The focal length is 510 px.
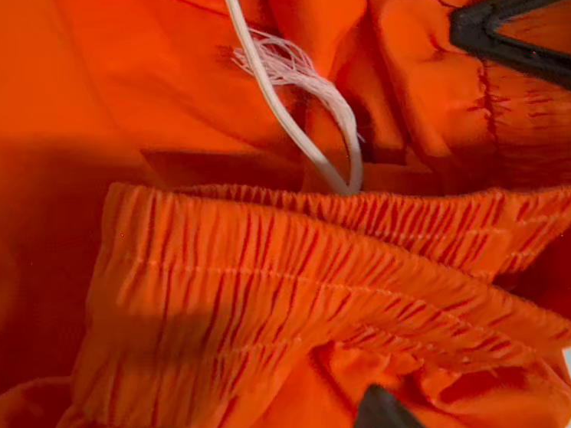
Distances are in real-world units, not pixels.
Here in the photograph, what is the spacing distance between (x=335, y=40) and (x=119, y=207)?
0.170 meters

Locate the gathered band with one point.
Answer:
(132,397)

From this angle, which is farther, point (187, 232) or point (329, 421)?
point (329, 421)

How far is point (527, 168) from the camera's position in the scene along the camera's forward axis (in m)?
0.262

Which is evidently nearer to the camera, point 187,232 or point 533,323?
point 187,232

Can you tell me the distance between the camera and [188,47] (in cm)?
22.4

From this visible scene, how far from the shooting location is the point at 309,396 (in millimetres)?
199

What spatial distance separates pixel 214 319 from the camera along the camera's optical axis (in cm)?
12.7

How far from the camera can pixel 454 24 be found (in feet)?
0.854

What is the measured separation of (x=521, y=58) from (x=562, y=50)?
0.018 m

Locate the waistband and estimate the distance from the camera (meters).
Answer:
[549, 31], 0.259 meters

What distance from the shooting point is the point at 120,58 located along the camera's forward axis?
0.199m

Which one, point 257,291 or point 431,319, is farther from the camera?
point 431,319

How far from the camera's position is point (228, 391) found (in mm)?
136

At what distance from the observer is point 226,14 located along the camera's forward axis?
23.9cm

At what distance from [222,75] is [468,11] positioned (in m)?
0.115

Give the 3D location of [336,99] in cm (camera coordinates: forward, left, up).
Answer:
(24.5, -2.1, 4.9)

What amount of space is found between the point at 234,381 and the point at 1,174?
0.290 feet

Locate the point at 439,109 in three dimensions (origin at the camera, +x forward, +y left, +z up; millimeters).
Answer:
(261, -66, 47)
